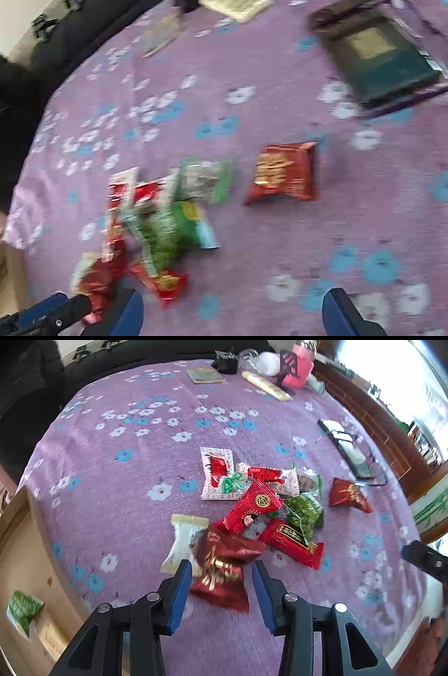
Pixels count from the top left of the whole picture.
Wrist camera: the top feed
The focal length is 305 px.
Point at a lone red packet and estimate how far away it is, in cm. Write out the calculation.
Location: (281, 173)
Opposite edges: (254, 174), (314, 170)
Size in the image = √((314 − 254)² + (174 − 170)²) = 60 px
Real size ≈ 4.1 cm
Distance = focal length × real size / size in the image = 305 × 4.1 / 60 = 20.8 cm
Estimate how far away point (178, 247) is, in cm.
22.9
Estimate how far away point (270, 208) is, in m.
0.218
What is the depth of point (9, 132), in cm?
83.7
